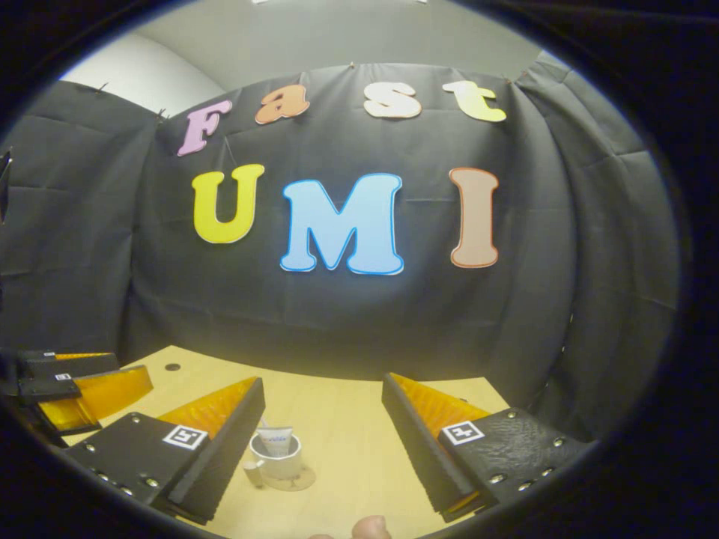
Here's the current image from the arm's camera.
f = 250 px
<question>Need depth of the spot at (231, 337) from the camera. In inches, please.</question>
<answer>Roughly 28 in from the viewpoint.</answer>
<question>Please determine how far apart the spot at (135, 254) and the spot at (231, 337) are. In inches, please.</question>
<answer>Roughly 29 in.</answer>
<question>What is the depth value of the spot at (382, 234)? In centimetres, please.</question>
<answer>The spot at (382, 234) sits about 65 cm away.</answer>
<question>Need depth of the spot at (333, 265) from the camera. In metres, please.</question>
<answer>Close to 0.67 m.</answer>
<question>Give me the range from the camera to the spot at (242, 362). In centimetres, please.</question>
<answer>About 69 cm from the camera.</answer>
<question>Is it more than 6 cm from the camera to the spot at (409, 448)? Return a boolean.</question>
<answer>True</answer>
